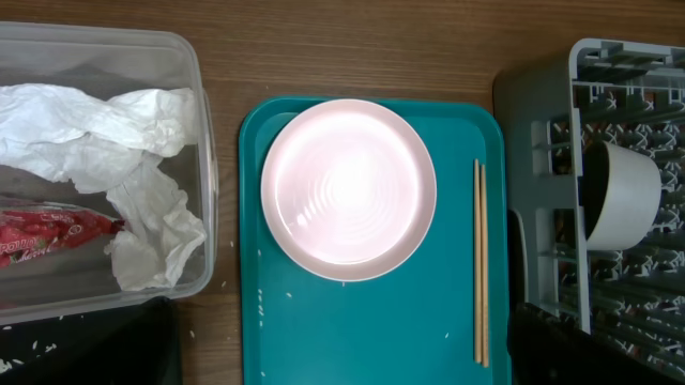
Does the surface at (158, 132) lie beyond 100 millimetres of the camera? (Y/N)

Y

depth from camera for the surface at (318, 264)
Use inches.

It's roughly 14.1 inches from the lens.

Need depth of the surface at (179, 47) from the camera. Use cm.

The surface at (179, 47) sits about 24.2 centimetres away.

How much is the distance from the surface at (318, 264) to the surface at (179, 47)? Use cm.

Roughly 22.9 centimetres in a straight line.

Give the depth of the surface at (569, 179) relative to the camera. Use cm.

34.3 centimetres or so.

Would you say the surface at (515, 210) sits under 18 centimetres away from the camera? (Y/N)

N

